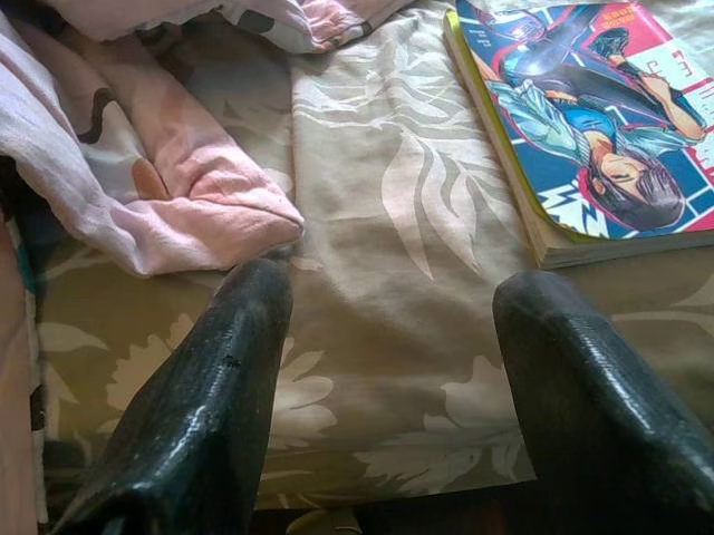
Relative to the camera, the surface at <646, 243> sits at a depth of 21.0 cm.
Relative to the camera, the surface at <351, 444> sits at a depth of 22.4 cm.
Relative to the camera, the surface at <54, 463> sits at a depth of 20.9 cm.
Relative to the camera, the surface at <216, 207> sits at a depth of 20.3 cm.
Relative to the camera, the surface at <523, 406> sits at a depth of 8.8 cm.
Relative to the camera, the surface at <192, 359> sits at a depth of 6.4 cm.
